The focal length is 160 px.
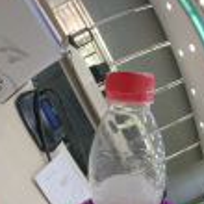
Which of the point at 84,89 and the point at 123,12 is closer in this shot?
the point at 84,89

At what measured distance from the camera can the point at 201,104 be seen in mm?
4301

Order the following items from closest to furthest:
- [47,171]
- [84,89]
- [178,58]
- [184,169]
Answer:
[47,171] < [84,89] < [184,169] < [178,58]

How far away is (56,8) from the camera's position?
4.29 meters

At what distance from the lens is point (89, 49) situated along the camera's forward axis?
15.577 ft

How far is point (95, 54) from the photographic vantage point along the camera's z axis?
482.4 cm

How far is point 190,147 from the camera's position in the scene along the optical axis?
5644 mm

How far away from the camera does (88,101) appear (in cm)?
164.2

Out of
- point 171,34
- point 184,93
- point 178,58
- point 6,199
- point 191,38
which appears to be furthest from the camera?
point 184,93

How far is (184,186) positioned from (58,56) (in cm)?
459.0

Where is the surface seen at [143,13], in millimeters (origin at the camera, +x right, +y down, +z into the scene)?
(1171, -2895, 4504)

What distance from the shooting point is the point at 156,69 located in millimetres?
4996

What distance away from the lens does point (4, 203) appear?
0.23 m

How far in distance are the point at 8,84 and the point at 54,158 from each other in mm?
269

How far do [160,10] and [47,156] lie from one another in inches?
197.31

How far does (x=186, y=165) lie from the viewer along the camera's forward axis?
19.141 ft

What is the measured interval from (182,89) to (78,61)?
14.530 ft

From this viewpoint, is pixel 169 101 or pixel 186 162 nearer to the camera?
pixel 169 101

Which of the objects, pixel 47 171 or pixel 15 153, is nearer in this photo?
pixel 15 153

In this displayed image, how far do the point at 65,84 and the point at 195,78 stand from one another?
3.84 meters

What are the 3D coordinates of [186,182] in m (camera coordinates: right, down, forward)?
(2.282, 2.146, 3.582)

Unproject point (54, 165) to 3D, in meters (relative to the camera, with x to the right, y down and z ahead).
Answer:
(-0.151, 0.187, 0.456)

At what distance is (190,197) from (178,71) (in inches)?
159.23
